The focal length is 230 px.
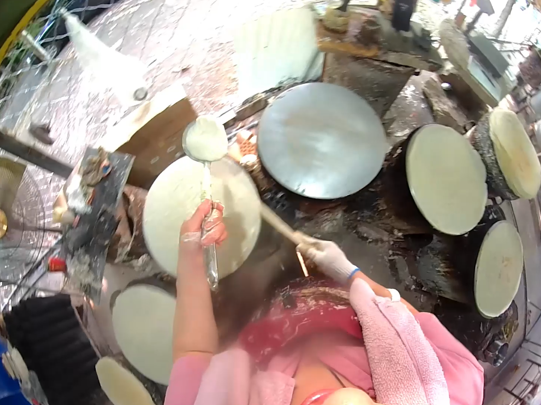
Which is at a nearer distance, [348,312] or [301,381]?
[301,381]

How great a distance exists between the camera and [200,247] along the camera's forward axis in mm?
347

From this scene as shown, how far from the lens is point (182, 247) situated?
1.153 feet

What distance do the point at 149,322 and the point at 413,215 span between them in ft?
2.991

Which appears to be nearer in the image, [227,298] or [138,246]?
[138,246]

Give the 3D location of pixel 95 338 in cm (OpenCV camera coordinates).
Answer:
(-168.3, 127.6, 139.6)

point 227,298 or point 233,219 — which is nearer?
point 233,219

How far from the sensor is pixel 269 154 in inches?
26.45

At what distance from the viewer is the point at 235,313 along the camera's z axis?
48.27 inches

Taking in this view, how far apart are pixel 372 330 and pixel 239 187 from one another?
0.491 metres

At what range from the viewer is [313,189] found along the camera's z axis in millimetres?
635

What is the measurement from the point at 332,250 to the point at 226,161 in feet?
1.315

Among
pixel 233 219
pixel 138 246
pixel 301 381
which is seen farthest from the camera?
pixel 138 246

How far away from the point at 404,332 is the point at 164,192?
70.7cm

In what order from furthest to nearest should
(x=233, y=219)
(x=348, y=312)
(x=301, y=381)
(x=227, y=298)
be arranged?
(x=227, y=298) → (x=233, y=219) → (x=348, y=312) → (x=301, y=381)

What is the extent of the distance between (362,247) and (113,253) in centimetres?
136.4

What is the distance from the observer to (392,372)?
0.162m

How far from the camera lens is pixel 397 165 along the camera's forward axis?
68.7 cm

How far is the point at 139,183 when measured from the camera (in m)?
1.544

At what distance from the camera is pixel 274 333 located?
309 millimetres

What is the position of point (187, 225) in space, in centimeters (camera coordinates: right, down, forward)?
(-13.5, 3.7, 35.6)

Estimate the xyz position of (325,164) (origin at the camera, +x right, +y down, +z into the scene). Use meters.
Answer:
(0.159, -0.112, 0.644)

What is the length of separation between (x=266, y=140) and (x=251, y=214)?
0.755 ft
